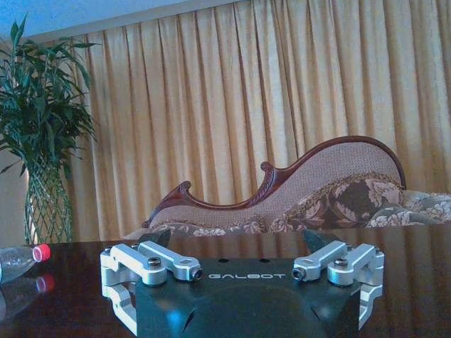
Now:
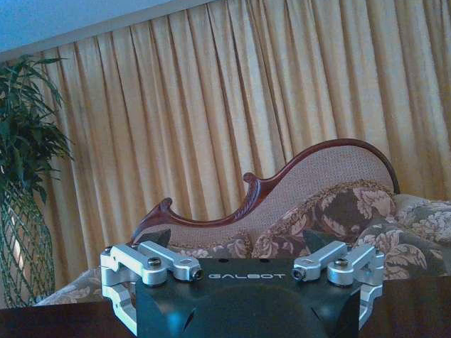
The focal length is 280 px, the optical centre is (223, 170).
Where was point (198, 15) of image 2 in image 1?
[225, 13]
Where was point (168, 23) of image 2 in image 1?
[195, 18]
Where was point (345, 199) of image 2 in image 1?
[357, 188]
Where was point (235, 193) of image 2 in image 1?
[248, 183]
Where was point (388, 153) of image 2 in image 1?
[397, 152]
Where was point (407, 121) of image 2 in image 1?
[415, 125]
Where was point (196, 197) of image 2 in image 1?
[210, 185]
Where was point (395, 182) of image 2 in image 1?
[402, 177]
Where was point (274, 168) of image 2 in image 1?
[287, 160]
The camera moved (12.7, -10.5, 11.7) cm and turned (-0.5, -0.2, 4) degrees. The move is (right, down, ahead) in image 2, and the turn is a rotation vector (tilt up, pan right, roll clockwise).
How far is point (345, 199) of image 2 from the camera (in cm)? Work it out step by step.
In image 1: (357, 188)
Lens distortion: small
Without the rotation = (357, 188) rotated by (0.5, 0.2, -4) degrees = (359, 176)
Shift in y = 176 - 199 = -23 px
Pixels from centre = 176 - 170 = 6 px
Depth = (focal length · move down - pixels from centre · move ahead) / shift = (280 · (-10.5) - 6 · 11.7) / (-23) = (-2940 - 70.2) / (-23) = -3010.2 / (-23) = 130.9 cm
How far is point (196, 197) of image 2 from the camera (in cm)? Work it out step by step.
In image 1: (210, 185)
Lens distortion: small
Without the rotation = (210, 185) rotated by (0.5, 0.2, -4) degrees = (212, 183)
Shift in x = 212 - 196 = 16 px
Pixels from centre = 212 - 223 = -11 px
Depth = (focal length · move right - pixels from centre · move ahead) / shift = (280 · 12.7 - (-11) · 11.7) / 16 = (3556 - (-128.7)) / 16 = 3684.7 / 16 = 230.3 cm
